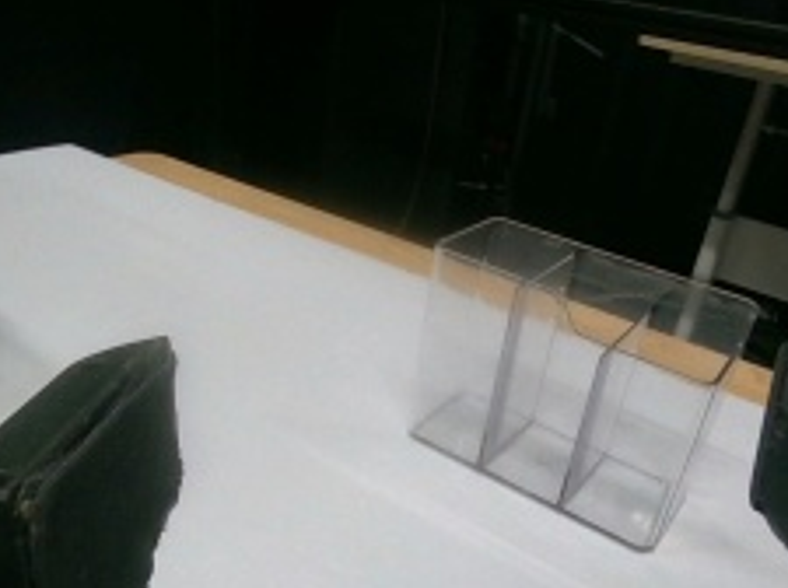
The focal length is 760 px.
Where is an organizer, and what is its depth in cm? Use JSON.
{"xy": [579, 351], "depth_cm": 30.6}
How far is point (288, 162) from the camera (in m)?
1.812
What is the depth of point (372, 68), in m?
1.661
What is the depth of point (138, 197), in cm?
62.5
